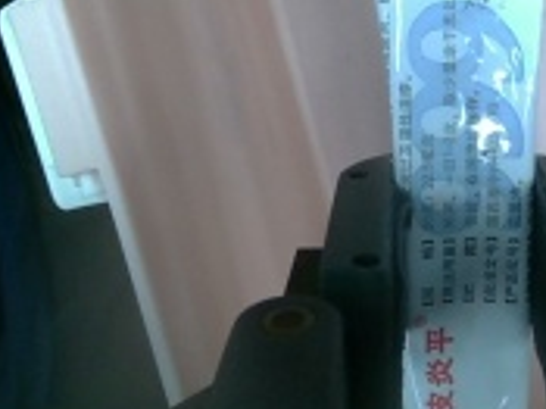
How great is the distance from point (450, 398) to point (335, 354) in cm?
4.3

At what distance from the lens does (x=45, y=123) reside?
0.134 m

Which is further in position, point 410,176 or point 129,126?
point 129,126

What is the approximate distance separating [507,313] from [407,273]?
16 millimetres

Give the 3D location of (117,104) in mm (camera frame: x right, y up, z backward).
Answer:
(-29, 19, -136)

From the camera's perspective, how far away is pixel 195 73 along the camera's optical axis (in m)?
0.177

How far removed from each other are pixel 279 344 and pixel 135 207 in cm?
7.2

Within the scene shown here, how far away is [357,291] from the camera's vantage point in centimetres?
7.6

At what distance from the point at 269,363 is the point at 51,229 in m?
0.302

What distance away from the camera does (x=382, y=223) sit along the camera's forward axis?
85 millimetres

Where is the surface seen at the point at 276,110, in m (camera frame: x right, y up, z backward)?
(0.002, 0.033, -0.240)

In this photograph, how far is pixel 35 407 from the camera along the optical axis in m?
0.361

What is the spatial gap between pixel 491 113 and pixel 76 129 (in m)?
0.078

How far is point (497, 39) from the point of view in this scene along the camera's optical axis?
8.3cm

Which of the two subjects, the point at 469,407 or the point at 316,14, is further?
the point at 316,14

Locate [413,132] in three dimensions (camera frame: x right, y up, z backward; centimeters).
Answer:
(1.9, 1.0, -8.9)

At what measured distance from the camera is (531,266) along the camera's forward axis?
0.298ft

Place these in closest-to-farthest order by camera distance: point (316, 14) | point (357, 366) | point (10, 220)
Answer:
point (357, 366) < point (316, 14) < point (10, 220)

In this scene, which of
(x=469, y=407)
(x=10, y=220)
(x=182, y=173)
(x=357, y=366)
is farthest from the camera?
(x=10, y=220)

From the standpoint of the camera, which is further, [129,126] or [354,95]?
[354,95]

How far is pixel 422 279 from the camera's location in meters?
0.094

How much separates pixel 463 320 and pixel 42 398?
30.8 centimetres

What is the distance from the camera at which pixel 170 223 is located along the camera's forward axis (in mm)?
147
